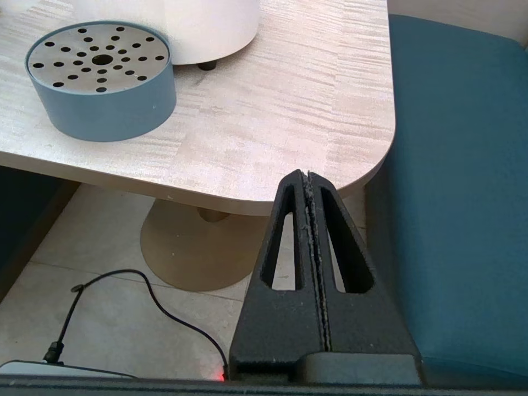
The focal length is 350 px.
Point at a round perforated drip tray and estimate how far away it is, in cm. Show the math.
Pixel: (98, 58)
Opposite edges: (27, 58), (168, 58)
Apparent size = 168 - 27 = 141 px
True size ≈ 11.8 cm
Depth = focal length · true size / apparent size = 350 · 11.8 / 141 = 29.3 cm
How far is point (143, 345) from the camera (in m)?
0.867
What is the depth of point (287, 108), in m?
0.365
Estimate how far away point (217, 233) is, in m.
1.078
